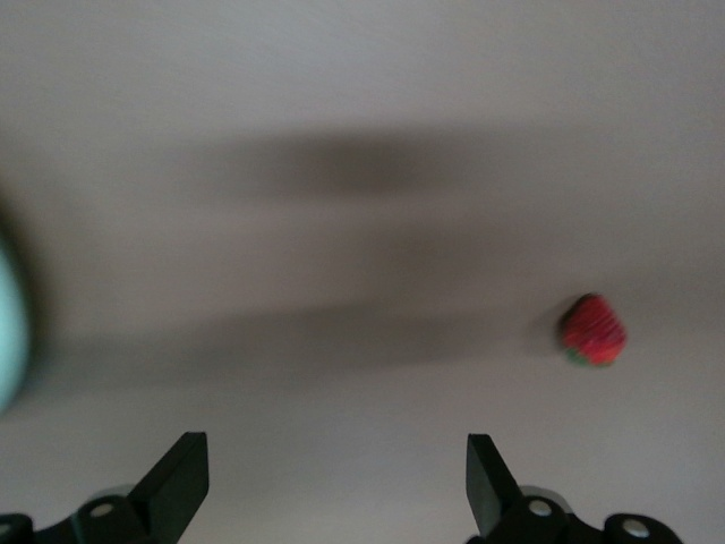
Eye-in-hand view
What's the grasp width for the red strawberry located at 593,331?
1.3 inches
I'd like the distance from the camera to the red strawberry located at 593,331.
9.4 inches
